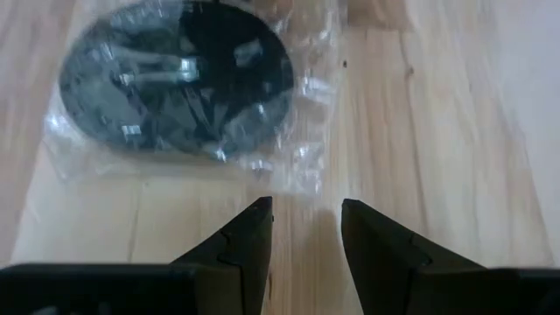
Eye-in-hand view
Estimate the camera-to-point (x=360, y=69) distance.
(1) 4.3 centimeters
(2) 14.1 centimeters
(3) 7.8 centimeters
2
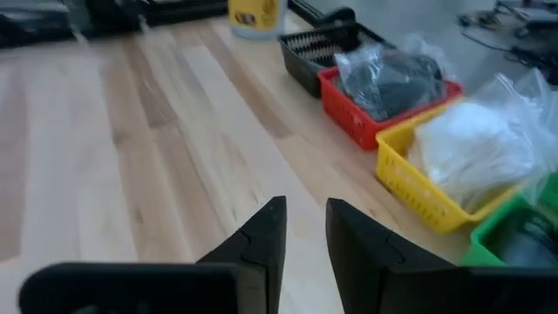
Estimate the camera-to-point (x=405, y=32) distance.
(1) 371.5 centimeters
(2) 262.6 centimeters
2
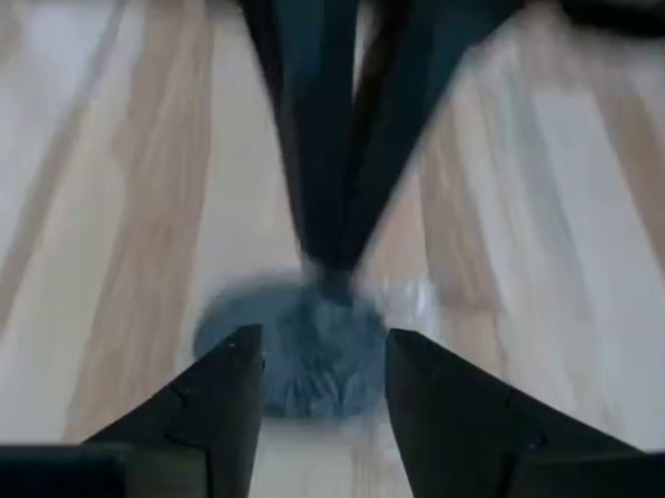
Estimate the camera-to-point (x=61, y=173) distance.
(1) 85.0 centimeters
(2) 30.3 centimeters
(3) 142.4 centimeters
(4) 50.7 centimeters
2
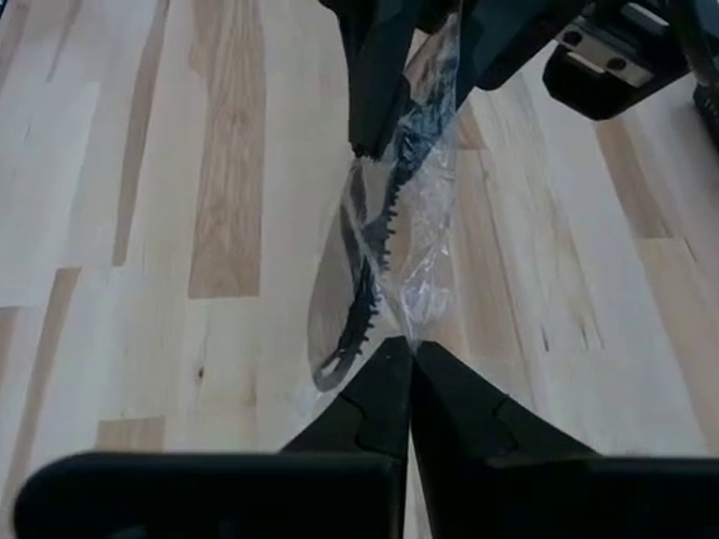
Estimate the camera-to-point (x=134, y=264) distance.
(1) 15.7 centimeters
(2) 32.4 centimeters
2
